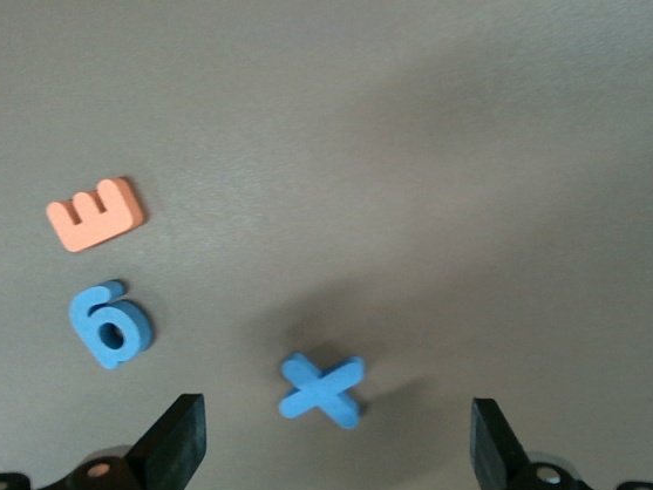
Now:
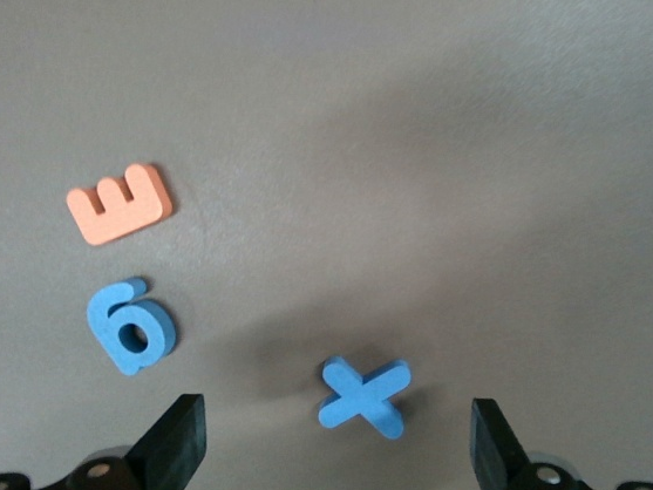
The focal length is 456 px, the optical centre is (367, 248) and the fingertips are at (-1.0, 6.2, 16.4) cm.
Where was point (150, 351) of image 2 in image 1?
[127, 347]
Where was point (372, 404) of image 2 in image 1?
[328, 396]
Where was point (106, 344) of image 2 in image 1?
[87, 341]
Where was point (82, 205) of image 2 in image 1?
[61, 216]
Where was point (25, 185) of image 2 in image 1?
[11, 198]
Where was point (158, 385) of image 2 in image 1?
[137, 377]
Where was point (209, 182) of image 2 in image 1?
[176, 192]
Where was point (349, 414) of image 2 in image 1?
[308, 406]
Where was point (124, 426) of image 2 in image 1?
[109, 415]
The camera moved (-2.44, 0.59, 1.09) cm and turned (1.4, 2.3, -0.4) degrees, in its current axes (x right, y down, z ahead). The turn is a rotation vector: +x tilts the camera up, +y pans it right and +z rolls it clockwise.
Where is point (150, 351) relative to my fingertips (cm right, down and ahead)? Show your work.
In image 1: (127, 347)
Lens distortion: small
With the camera's turn undone = (127, 347) rotated by (-1.4, -2.3, 0.4) degrees = (101, 359)
Shift in x = 101 − 150 = -49 px
Pixels from centre = 101 − 367 = -266 px
Depth = (focal length × move right − pixels from centre × move ahead) ÷ shift = (456 × (-2.44) − (-266) × 1.09) ÷ (-49) = (-1112.64 − (-289.94)) ÷ (-49) = -822.7 ÷ (-49) = 16.8 cm
Right of the camera = (x − centre x) × depth ÷ focal length = (150 − 367) × 16.8 ÷ 456 = -8.0 cm
Down from the camera = (y − centre y) × depth ÷ focal length = (351 − 248) × 16.8 ÷ 456 = 3.8 cm
From the fingertips = (right, down, depth) − fingertips = (-8.0, 3.8, 16.8) − (-1.0, 6.2, 16.4) = (-7.0, -2.4, 0.4) cm
Between the fingers? no
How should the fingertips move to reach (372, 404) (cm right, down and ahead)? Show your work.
In image 1: (328, 396)
Lens distortion: small
With the camera's turn undone = (328, 396) rotated by (-1.4, -2.3, 0.4) degrees = (308, 409)
Shift in x = 308 − 372 = -64 px
Pixels from centre = 308 − 367 = -59 px
Depth = (focal length × move right − pixels from centre × move ahead) ÷ shift = (456 × (-2.44) − (-59) × 1.09) ÷ (-64) = (-1112.64 − (-64.31)) ÷ (-64) = -1048.33 ÷ (-64) = 16.4 cm
Right of the camera = (x − centre x) × depth ÷ focal length = (372 − 367) × 16.4 ÷ 456 = 0.2 cm
Down from the camera = (y − centre y) × depth ÷ focal length = (404 − 248) × 16.4 ÷ 456 = 5.6 cm
From the fingertips = (right, down, depth) − fingertips = (0.2, 5.6, 16.4) − (-1.0, 6.2, 16.4) = (1.2, -0.6, 0.0) cm
Between the fingers? yes
